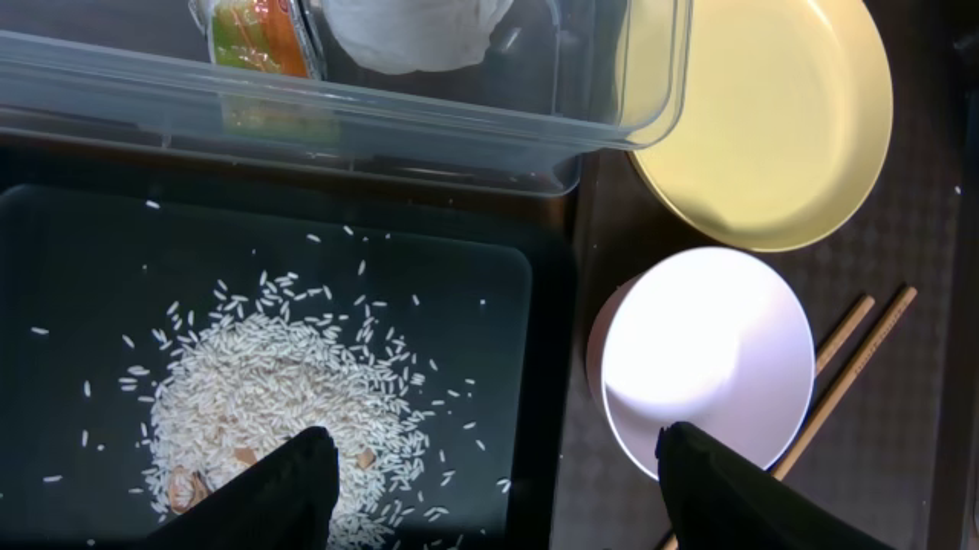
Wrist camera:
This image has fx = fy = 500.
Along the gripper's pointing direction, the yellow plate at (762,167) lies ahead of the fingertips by 23.0 cm.
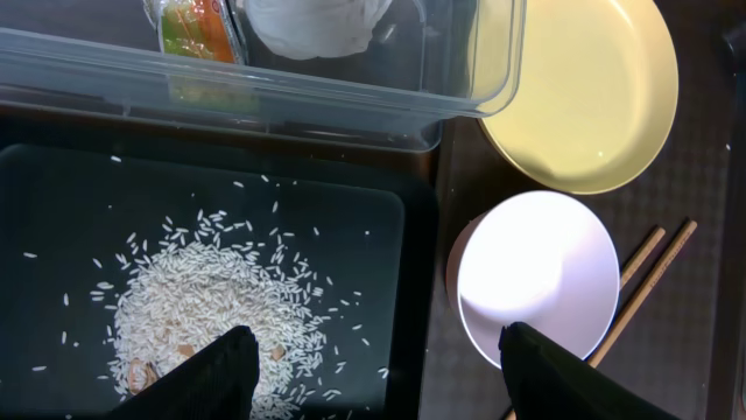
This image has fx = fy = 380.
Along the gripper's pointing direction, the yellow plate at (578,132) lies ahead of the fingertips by 22.9 cm.
